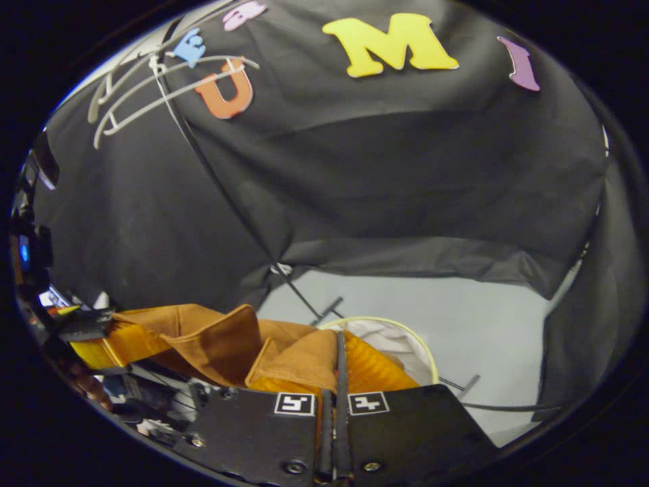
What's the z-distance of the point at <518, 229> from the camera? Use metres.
Roughly 0.676 m.

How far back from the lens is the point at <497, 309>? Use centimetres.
Roughly 77.7 cm.

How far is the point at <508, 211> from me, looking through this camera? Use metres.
Roughly 0.639 m.

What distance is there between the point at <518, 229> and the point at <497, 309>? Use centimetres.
Roughly 45.9 cm.

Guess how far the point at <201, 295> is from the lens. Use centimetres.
Roughly 113.1 cm.

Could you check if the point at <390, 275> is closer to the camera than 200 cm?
Yes.

